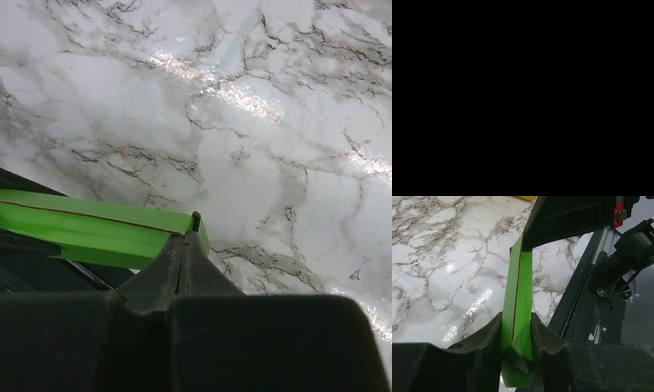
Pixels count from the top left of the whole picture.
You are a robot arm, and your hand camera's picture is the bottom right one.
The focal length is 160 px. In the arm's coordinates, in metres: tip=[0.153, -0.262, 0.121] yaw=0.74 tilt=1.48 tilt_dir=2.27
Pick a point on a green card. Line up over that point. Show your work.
Green card: pixel (520, 319)
Spot straight below the gripper: (517, 316)
Gap right in the image ≈ -0.007 m
Gap up in the image ≈ -0.015 m
Image right, in the arm's axes = (cos(yaw), sin(yaw)) = (cos(0.74), sin(0.74)) = (0.738, 0.674)
Image up, in the arm's axes = (-sin(yaw), cos(yaw)) = (-0.674, 0.738)
Move = gap right × image right + gap up × image up = -0.007 × (0.738, 0.674) + (-0.015) × (-0.674, 0.738) = (0.005, -0.016) m
Target = tip + move = (0.153, -0.262) + (0.005, -0.016) = (0.158, -0.278) m
Distance to move = √(0.005² + (-0.016)²) = 0.017 m
Lined up before moving (within 0.02 m)? 0.017 < 0.02, so yes
